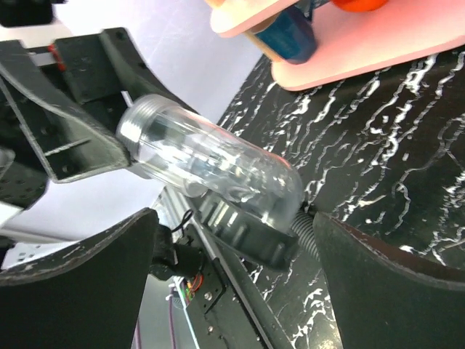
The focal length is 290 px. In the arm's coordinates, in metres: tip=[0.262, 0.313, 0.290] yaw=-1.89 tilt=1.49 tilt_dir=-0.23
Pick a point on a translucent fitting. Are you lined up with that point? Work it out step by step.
Translucent fitting: at (183, 150)
Where the gripper would land if lowered vertically: (237, 217)
Error right in the picture ~ -0.017 m
Error up in the picture ~ 0.040 m
Picture right, in the arm's axes = (cos(yaw), sin(yaw)) = (cos(-1.89), sin(-1.89)) = (-0.314, -0.949)
Picture up, in the arm's axes = (-sin(yaw), cos(yaw)) = (0.949, -0.314)
Move = error right * picture right + error up * picture up = -0.017 * (-0.314, -0.949) + 0.040 * (0.949, -0.314) = (0.043, 0.004) m
New position = tip + move = (0.262, 0.313) + (0.043, 0.004) = (0.305, 0.317) m
Length of the move = sqrt(0.043**2 + 0.004**2) = 0.043 m
Lined up (within 0.02 m)? 0.043 >= 0.02, so no
